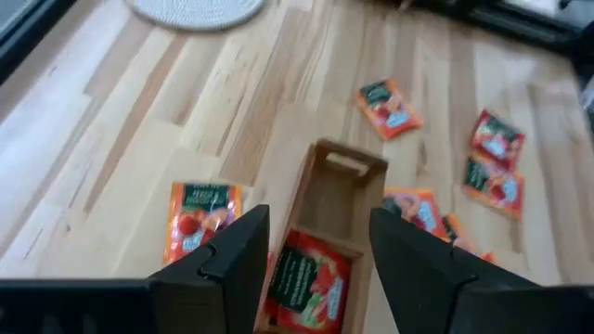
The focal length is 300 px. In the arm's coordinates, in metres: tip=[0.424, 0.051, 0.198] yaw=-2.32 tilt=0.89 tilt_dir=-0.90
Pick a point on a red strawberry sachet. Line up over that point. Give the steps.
Red strawberry sachet: pixel (306, 301)
Spot straight below the gripper: (281, 285)
Gap right in the picture ~ 0.020 m
Gap up in the picture ~ -0.010 m
Picture right, in the arm's axes = (cos(yaw), sin(yaw)) = (cos(-2.32), sin(-2.32)) = (-0.681, -0.732)
Picture up, in the arm's axes = (-sin(yaw), cos(yaw)) = (0.732, -0.681)
Move = gap right * picture right + gap up * picture up = 0.020 * (-0.681, -0.732) + (-0.010) * (0.732, -0.681) = (-0.021, -0.008) m
Target = tip + move = (0.424, 0.051) + (-0.021, -0.008) = (0.403, 0.043) m
Length of the move = sqrt((-0.021)**2 + (-0.008)**2) = 0.022 m
Already lined up (within 0.02 m)? 0.022 >= 0.02, so no
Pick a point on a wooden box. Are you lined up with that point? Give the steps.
Wooden box: pixel (339, 194)
Spot straight below the gripper: (281, 285)
Gap right in the picture ~ 0.062 m
Gap up in the picture ~ 0.098 m
Picture right, in the arm's axes = (cos(yaw), sin(yaw)) = (cos(-2.32), sin(-2.32)) = (-0.681, -0.732)
Picture up, in the arm's axes = (-sin(yaw), cos(yaw)) = (0.732, -0.681)
Move = gap right * picture right + gap up * picture up = 0.062 * (-0.681, -0.732) + 0.098 * (0.732, -0.681) = (0.030, -0.112) m
Target = tip + move = (0.424, 0.051) + (0.030, -0.112) = (0.454, -0.061) m
Length of the move = sqrt(0.030**2 + (-0.112)**2) = 0.116 m
Lined up (within 0.02 m)? 0.116 >= 0.02, so no
